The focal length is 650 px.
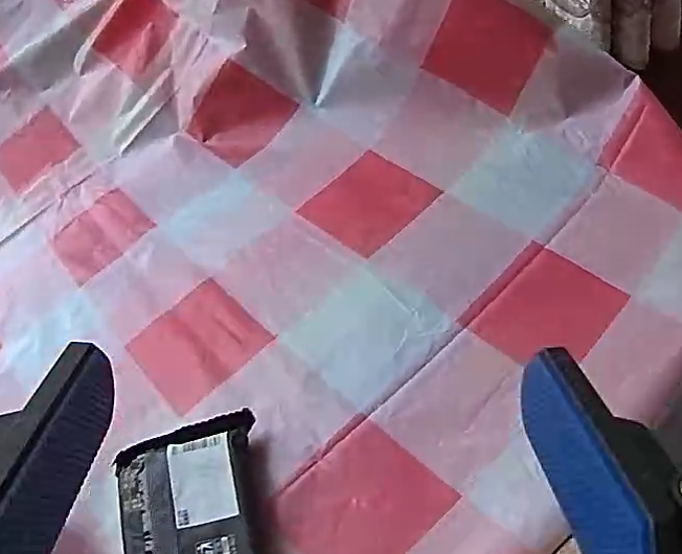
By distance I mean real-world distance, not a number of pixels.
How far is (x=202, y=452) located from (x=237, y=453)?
14mm

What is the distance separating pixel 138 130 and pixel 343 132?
14.0cm

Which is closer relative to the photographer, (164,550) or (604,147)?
(164,550)

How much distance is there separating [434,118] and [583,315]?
0.461 feet

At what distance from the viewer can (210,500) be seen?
227 millimetres

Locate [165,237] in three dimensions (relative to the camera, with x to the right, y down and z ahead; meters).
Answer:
(-0.095, -0.020, 0.341)

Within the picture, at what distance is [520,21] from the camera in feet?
0.99

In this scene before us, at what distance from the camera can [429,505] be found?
0.737 ft

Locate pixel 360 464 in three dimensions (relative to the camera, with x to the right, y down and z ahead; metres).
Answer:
(0.008, 0.073, 0.241)

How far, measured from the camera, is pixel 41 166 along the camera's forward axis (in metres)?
0.40

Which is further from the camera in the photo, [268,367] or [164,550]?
[268,367]

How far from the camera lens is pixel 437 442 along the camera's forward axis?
0.24 meters

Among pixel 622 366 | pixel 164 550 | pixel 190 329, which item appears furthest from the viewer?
pixel 190 329

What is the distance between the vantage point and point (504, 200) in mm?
307

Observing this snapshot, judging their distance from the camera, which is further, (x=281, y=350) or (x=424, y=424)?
(x=281, y=350)

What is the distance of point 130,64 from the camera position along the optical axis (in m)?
0.40

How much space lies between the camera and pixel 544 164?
0.31 m

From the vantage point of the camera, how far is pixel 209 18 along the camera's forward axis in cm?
36.9

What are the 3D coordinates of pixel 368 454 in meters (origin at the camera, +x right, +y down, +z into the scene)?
(0.011, 0.069, 0.243)

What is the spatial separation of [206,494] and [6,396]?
0.14 metres

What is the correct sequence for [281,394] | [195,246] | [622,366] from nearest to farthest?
[622,366], [281,394], [195,246]

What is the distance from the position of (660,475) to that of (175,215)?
311 millimetres

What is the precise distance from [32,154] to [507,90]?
0.31 m
